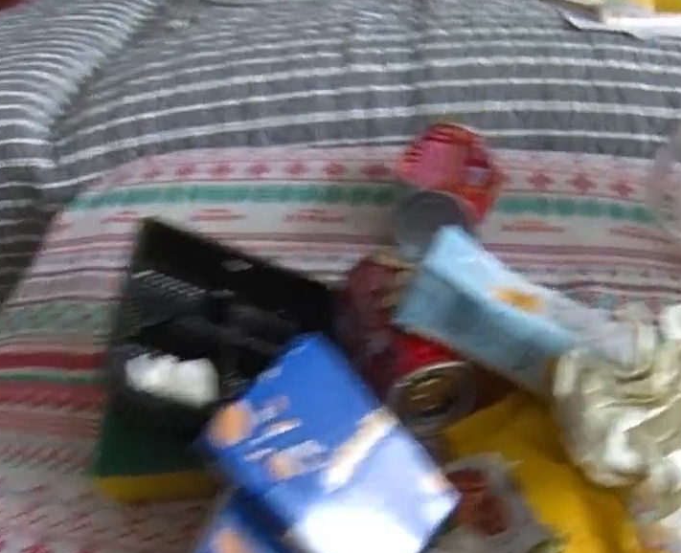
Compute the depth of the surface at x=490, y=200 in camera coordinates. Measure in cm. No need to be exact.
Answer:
About 43 cm
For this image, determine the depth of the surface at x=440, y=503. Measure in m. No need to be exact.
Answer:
About 0.26 m
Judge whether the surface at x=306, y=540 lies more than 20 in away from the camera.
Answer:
No
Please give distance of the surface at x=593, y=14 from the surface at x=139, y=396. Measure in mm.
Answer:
About 509 mm
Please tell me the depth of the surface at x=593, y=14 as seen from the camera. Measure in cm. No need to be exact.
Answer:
About 56 cm
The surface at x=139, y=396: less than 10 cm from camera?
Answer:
No
